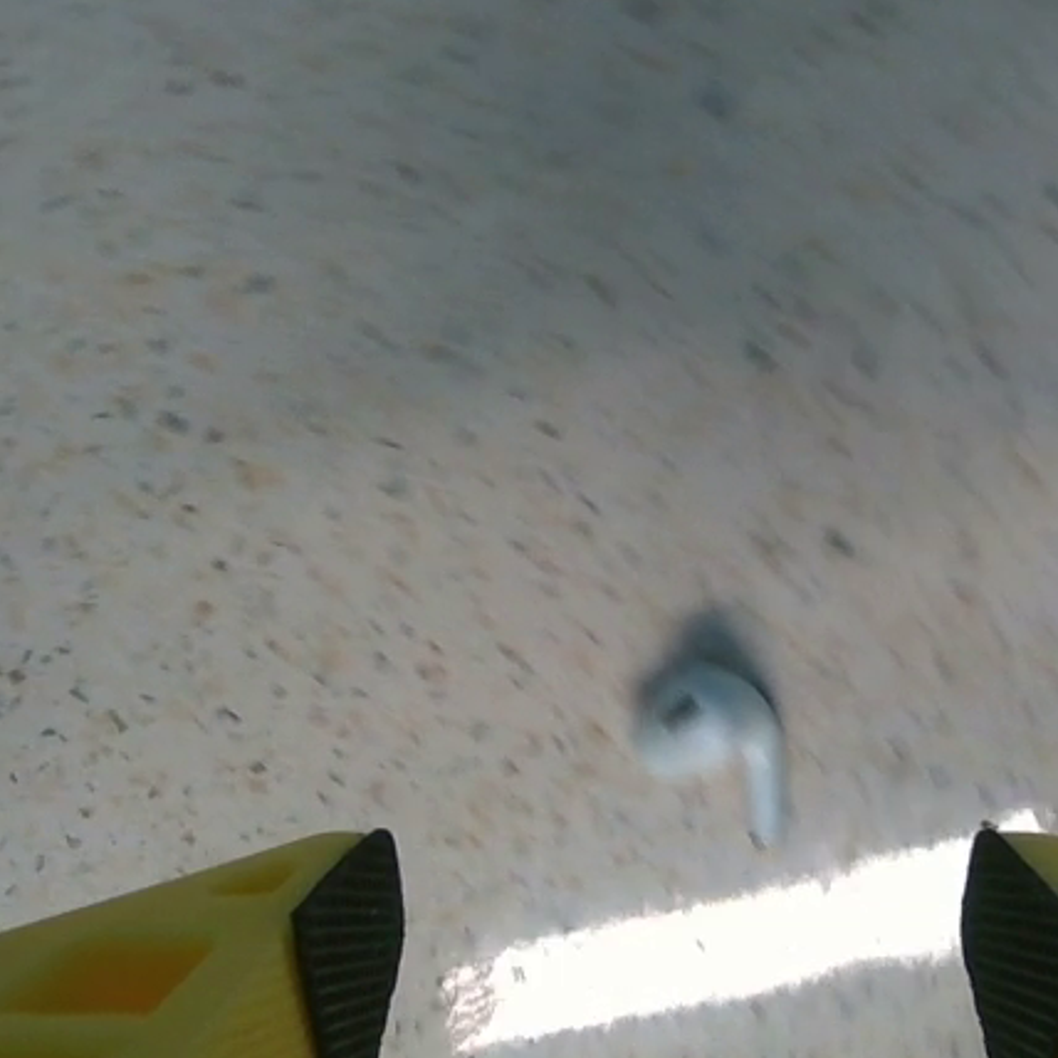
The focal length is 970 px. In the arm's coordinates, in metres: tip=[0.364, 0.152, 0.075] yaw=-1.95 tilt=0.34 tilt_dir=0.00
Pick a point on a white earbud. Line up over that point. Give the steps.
White earbud: at (713, 730)
Spot straight below the gripper: (725, 700)
Gap right in the picture ≈ -0.002 m
Gap up in the picture ≈ -0.004 m
Picture right, in the arm's axes = (cos(yaw), sin(yaw)) = (cos(-1.95), sin(-1.95)) = (-0.370, -0.929)
Picture up, in the arm's axes = (-sin(yaw), cos(yaw)) = (0.929, -0.370)
Move = gap right × picture right + gap up × picture up = -0.002 × (-0.370, -0.929) + (-0.004) × (0.929, -0.370) = (-0.003, 0.003) m
New position = tip + move = (0.364, 0.152) + (-0.003, 0.003) = (0.361, 0.155) m
Distance to move = √((-0.003)² + 0.003²) = 0.004 m
Already lined up (within 0.02 m)? 0.004 < 0.02, so yes
